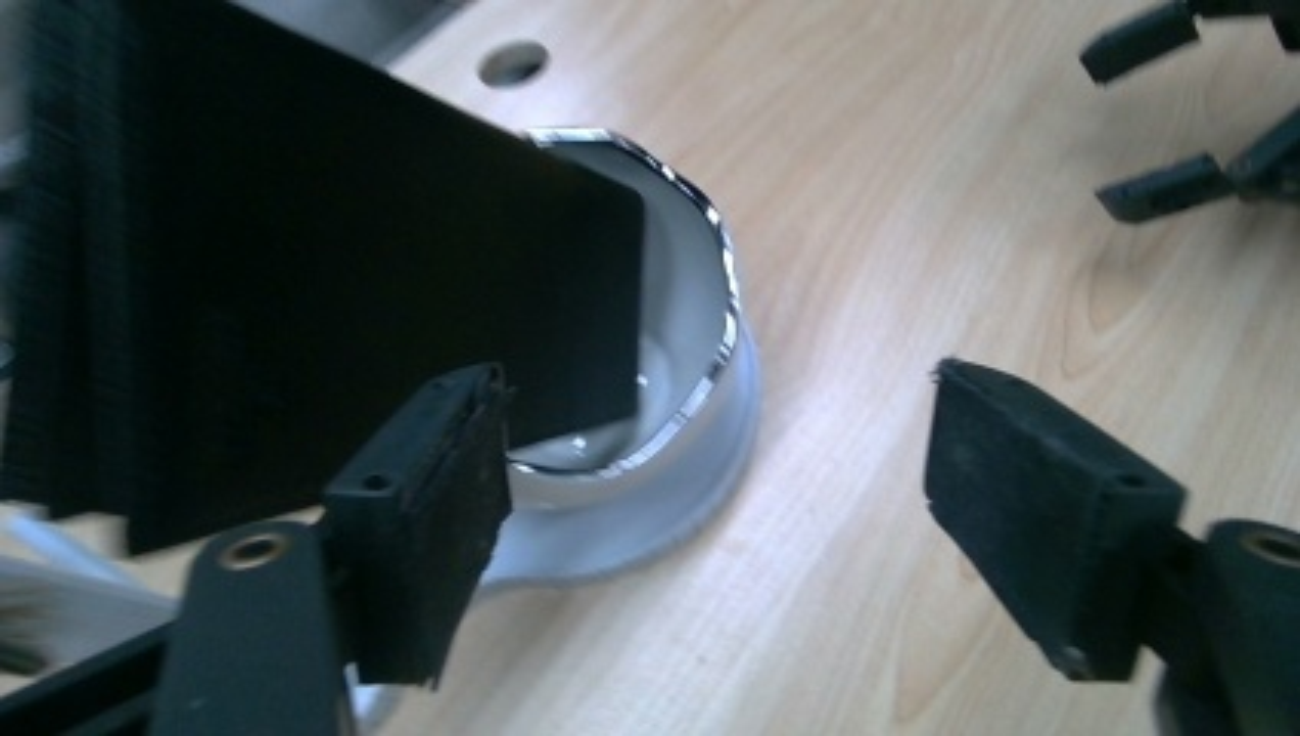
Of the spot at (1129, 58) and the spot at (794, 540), the spot at (1129, 58) is higher.
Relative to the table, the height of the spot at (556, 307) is 91 mm.
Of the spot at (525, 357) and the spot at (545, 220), the spot at (525, 357) is lower.
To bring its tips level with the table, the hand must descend 161 mm.
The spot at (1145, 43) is 49 mm above the table.
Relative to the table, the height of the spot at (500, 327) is 108 mm.
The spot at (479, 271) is 126 mm above the table.
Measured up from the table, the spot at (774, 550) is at 0 mm.
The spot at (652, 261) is 50 mm above the table.
